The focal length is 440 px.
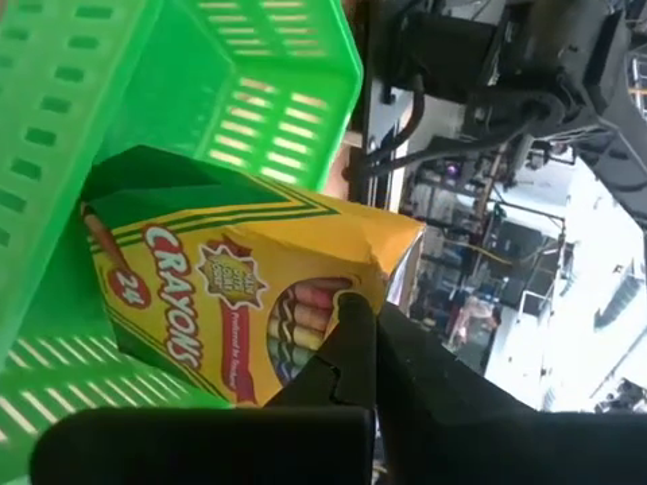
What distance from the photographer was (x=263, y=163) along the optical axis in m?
0.19

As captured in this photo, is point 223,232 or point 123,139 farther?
point 123,139

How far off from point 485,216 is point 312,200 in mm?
4658

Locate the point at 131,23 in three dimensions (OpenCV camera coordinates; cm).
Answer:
(-3.9, -4.4, 9.0)

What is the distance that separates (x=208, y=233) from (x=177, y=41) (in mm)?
93

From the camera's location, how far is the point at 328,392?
0.06 metres

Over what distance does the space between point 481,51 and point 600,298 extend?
457.8 centimetres

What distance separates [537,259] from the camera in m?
4.26

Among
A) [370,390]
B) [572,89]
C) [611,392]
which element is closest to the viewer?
[370,390]

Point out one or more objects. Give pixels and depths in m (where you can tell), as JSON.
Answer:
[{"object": "green slotted basket", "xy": [70, 120]}, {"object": "yellow-and-green crayon box", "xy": [198, 290], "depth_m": 0.115}]

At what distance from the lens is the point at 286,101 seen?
188 mm

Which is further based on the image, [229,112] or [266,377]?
[229,112]

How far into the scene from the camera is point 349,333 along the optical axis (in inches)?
3.33

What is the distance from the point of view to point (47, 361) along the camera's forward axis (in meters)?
0.14

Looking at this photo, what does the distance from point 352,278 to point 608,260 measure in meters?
4.79

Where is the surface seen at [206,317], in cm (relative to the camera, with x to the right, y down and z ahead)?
(-3.1, 2.0, 11.7)

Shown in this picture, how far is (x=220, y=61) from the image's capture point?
7.29 inches

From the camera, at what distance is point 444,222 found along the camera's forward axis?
4.49 metres
